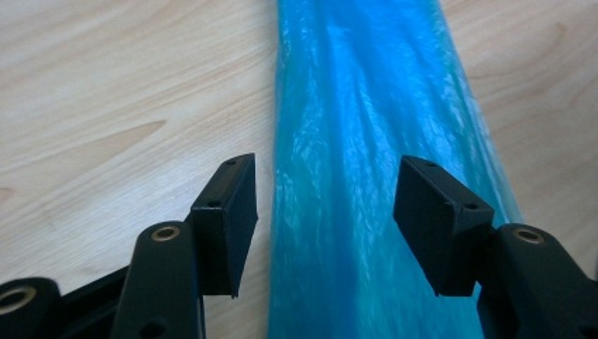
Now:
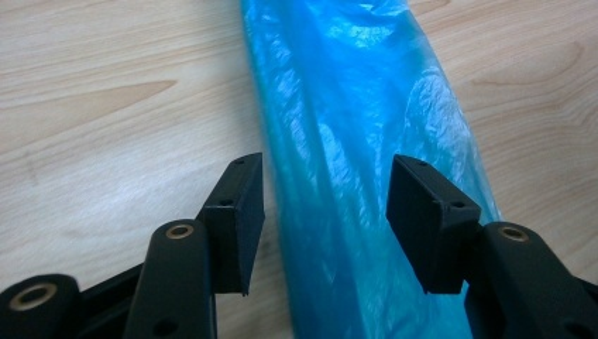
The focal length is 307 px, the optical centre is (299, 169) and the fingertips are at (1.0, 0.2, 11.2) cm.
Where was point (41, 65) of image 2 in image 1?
[48, 123]
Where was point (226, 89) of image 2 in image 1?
[212, 121]
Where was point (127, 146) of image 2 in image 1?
[127, 186]
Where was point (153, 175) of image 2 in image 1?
[153, 210]
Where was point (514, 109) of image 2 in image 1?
[495, 101]
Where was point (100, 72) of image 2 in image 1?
[99, 122]
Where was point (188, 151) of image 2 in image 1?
[182, 184]
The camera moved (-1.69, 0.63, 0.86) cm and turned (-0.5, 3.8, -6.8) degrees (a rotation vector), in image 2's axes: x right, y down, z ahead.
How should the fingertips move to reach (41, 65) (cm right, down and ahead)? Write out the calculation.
Same point in image 1: (48, 123)
Lens distortion: small
With the camera's turn undone = (48, 123) rotated by (0.5, -3.8, 6.8) degrees = (20, 85)
Shift in x = 20 − 41 = -21 px
Pixels from centre = 20 − 299 = -279 px
Depth = (focal length × move right − pixels from centre × move ahead) ÷ shift = (307 × (-1.69) − (-279) × 0.86) ÷ (-21) = (-518.83 − (-239.94)) ÷ (-21) = -278.89 ÷ (-21) = 13.3 cm
Right of the camera ≈ -11.3 cm
Down from the camera ≈ -4.6 cm
Offset = (right, down, depth) − fingertips = (-11.3, -4.6, 13.3) − (1.0, 0.2, 11.2) = (-12.3, -4.8, 2.1) cm
Would the fingertips close on that exact spot? no
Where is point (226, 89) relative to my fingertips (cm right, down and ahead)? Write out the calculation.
Same point in image 1: (212, 121)
Lens distortion: small
With the camera's turn undone = (212, 121) rotated by (0.5, -3.8, 6.8) degrees = (196, 106)
Shift in x = 196 − 226 = -30 px
Pixels from centre = 196 − 299 = -103 px
Depth = (focal length × move right − pixels from centre × move ahead) ÷ shift = (307 × (-1.69) − (-103) × 0.86) ÷ (-30) = (-518.83 − (-88.58)) ÷ (-30) = -430.25 ÷ (-30) = 14.3 cm
Right of the camera = (x − centre x) × depth ÷ focal length = (226 − 299) × 14.3 ÷ 307 = -3.4 cm
Down from the camera = (y − centre y) × depth ÷ focal length = (89 − 169) × 14.3 ÷ 307 = -3.7 cm
Offset = (right, down, depth) − fingertips = (-3.4, -3.7, 14.3) − (1.0, 0.2, 11.2) = (-4.4, -3.9, 3.1) cm
Would the fingertips close on that exact spot? no
